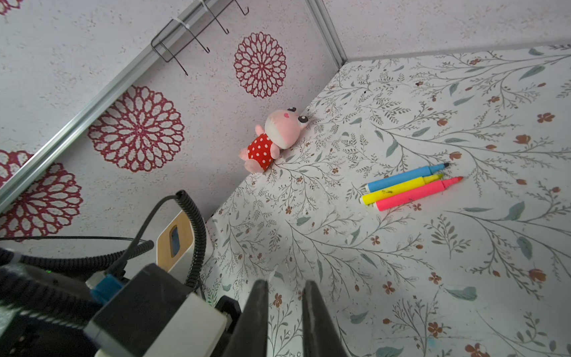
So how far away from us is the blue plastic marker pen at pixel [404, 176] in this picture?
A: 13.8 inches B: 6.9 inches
A: 13.8 inches
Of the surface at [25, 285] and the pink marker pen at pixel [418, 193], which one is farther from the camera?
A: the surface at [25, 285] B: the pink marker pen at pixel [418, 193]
B: the pink marker pen at pixel [418, 193]
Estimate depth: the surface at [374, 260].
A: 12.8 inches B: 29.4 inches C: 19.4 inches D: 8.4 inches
A: 12.8 inches
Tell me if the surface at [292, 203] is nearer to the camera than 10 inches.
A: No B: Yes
A: No
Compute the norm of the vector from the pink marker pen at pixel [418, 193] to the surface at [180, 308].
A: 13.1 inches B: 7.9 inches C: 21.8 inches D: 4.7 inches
A: 13.1 inches
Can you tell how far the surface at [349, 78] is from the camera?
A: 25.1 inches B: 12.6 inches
A: 25.1 inches
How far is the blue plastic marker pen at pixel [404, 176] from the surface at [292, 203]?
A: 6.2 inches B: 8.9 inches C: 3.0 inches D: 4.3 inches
B: 8.9 inches
